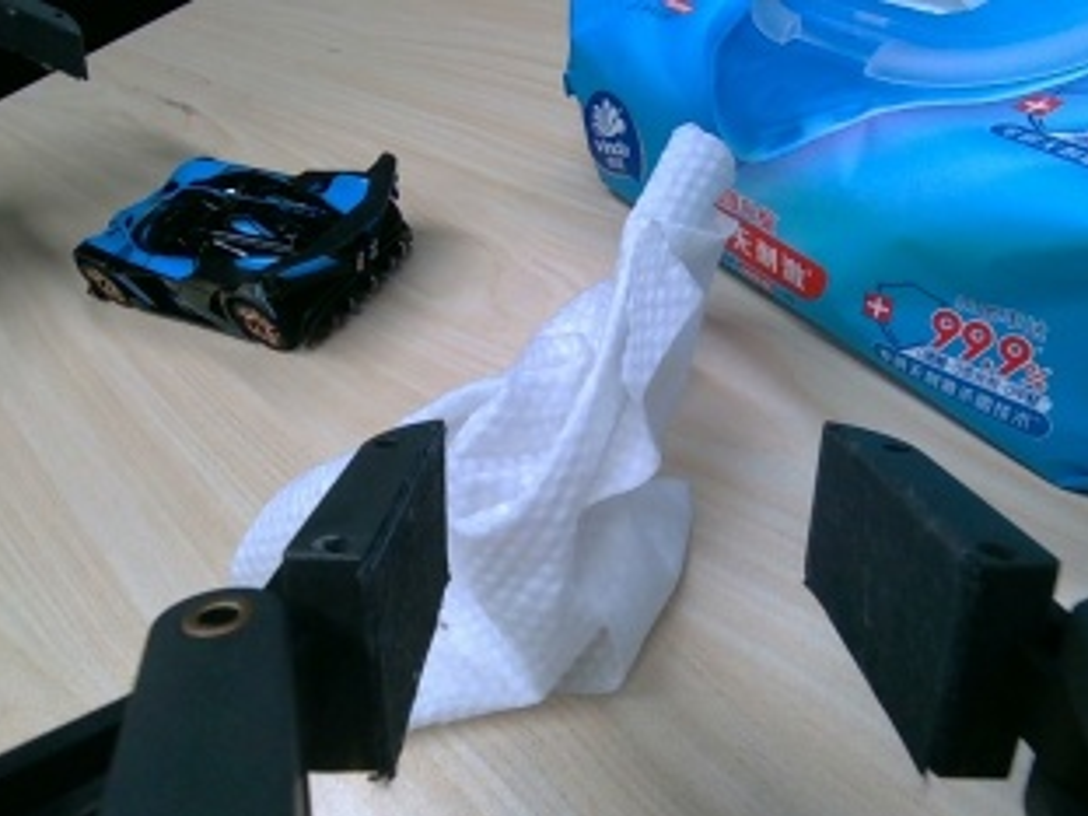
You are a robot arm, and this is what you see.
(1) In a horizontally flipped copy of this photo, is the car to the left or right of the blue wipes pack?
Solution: right
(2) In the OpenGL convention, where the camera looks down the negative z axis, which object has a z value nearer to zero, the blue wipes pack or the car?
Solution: the blue wipes pack
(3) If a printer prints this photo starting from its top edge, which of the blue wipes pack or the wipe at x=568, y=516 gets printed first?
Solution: the blue wipes pack
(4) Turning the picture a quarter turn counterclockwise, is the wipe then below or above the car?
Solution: above
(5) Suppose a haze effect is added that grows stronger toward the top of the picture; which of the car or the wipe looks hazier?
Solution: the car
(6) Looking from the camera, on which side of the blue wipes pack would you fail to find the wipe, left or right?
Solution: right
